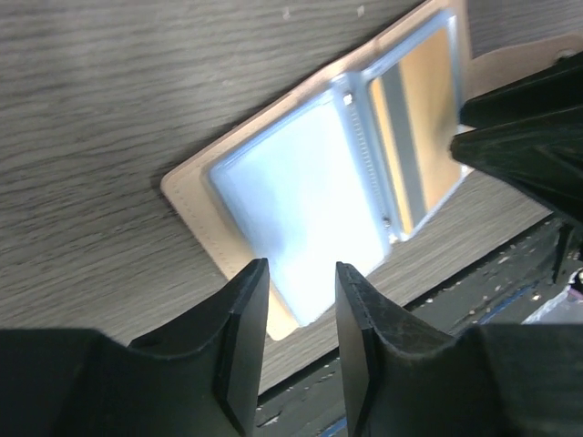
| camera depth of the surface at [384, 401] | 6.1 centimeters |
| the surface at [471, 106] distance from lens | 19.2 centimeters |
| viewer distance to the surface at [329, 272] | 18.8 centimeters |
